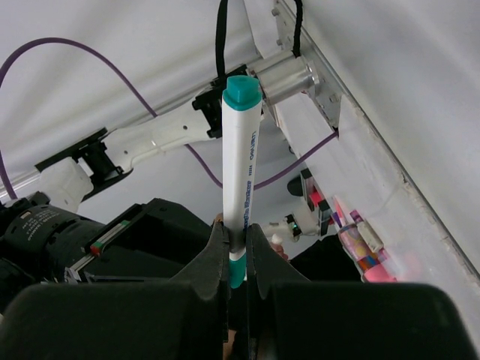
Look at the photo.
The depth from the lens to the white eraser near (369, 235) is 51.1 cm.
